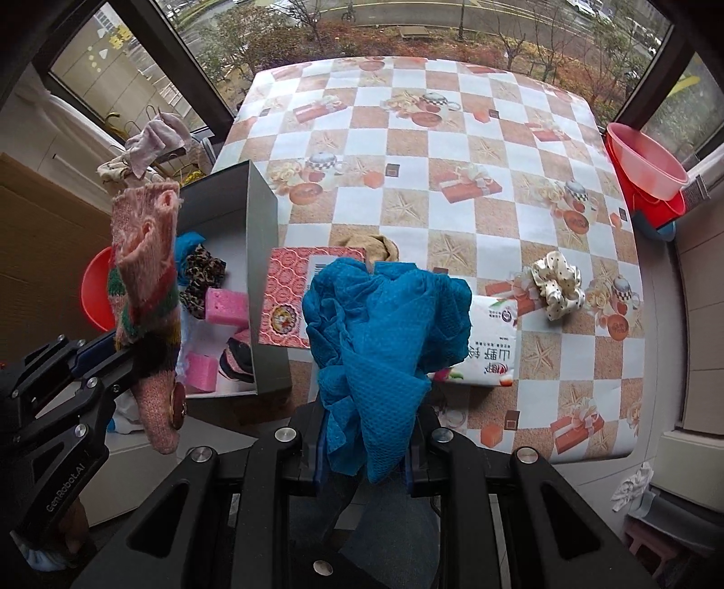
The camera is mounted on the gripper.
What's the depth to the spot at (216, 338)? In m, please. 0.359
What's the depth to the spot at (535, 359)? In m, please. 0.309
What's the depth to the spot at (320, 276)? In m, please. 0.096
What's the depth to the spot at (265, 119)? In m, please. 0.425
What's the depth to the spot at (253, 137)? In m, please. 0.421
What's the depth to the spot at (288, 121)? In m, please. 0.417
